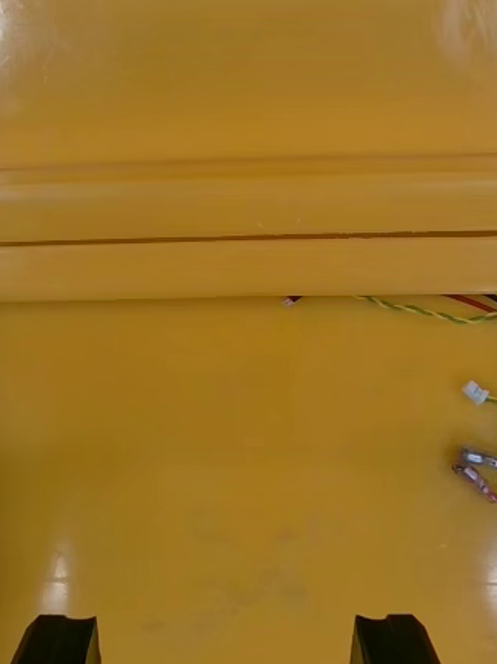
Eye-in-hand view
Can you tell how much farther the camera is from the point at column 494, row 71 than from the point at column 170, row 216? 5.0 cm.
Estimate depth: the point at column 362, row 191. 15.6 cm.
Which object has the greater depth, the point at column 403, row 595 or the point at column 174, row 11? The point at column 403, row 595.
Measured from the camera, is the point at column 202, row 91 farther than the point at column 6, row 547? Nope.
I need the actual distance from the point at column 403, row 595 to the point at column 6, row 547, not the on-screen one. 17.3 cm.
